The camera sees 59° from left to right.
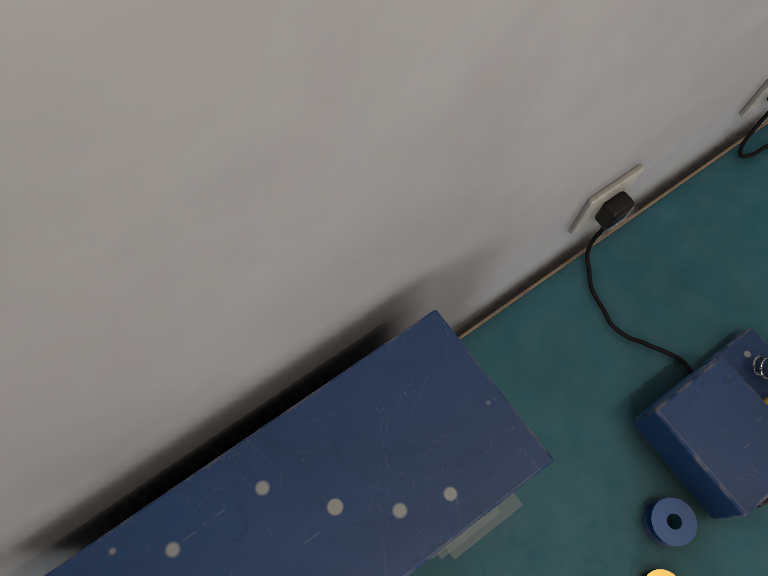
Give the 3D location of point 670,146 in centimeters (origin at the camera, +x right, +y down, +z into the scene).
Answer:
(35.0, -17.3, 83.3)

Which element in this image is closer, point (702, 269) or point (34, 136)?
point (34, 136)

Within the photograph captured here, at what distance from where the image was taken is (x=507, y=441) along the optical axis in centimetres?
55.5

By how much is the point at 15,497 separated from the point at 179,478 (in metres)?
0.228

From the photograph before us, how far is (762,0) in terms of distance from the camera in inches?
22.86

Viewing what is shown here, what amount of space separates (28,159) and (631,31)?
0.387 metres

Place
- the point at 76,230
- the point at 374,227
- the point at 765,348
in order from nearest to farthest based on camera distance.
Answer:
the point at 76,230 < the point at 374,227 < the point at 765,348

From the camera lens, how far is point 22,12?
18.0cm

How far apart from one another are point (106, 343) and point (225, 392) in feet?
0.635

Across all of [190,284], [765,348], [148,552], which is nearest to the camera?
[190,284]

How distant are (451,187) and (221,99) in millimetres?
250

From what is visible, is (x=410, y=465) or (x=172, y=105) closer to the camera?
(x=172, y=105)

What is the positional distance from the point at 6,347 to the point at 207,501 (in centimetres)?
27.0

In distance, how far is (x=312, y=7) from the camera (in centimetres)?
24.7

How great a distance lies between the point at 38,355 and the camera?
323 mm

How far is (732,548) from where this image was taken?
0.814 metres

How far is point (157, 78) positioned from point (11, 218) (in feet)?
0.237

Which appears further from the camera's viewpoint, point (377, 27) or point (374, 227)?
point (374, 227)

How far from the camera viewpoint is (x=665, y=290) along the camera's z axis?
3.068 ft

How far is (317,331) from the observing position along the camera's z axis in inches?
22.01

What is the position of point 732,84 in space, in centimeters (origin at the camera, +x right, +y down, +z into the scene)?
(39.3, -23.0, 76.9)

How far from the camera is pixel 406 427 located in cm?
55.6

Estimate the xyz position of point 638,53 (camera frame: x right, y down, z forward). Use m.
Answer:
(0.186, -0.171, 0.497)
